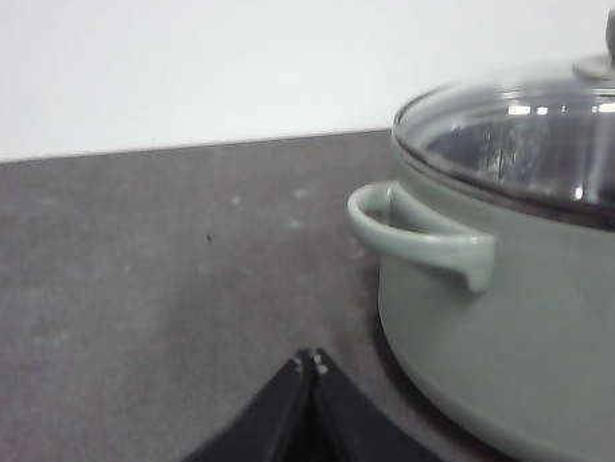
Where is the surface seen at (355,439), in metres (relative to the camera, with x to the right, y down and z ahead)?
(0.007, 0.031, 0.090)

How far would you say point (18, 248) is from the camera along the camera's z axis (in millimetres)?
527

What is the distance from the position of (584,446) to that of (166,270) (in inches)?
12.94

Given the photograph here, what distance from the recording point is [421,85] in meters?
0.795

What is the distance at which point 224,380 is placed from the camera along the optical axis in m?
0.352

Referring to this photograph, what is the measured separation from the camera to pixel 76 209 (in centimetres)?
60.4

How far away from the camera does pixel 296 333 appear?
39.0 cm

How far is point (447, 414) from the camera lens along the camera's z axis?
0.293m

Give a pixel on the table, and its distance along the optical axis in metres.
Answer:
[71, 299], 0.444 metres

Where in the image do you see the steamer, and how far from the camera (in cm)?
[568, 340], 22.6 cm

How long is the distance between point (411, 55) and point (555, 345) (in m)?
0.605

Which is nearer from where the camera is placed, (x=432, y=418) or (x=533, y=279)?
(x=533, y=279)

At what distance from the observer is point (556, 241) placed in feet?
0.714

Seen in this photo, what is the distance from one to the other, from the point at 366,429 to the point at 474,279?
0.157 meters

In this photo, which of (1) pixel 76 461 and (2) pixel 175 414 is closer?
(1) pixel 76 461

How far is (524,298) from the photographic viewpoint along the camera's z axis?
232 millimetres

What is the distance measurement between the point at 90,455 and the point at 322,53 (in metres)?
0.573

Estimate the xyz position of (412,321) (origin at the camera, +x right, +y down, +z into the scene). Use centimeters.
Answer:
(5.1, 4.3, 29.3)

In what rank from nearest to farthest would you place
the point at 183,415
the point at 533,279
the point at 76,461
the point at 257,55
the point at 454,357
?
the point at 533,279, the point at 454,357, the point at 76,461, the point at 183,415, the point at 257,55
